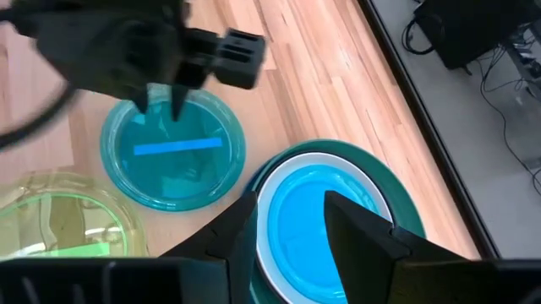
Prompt: If the small translucent cyan plate at pixel (173, 156) were shoved to the right across the picture, would it head toward the edge or the middle?
Response: The middle.

Prompt: If the robot grabbed at the view's centre and missed the large teal plate at pixel (385, 190), which way should the next attempt move, left or right?
Response: Right.

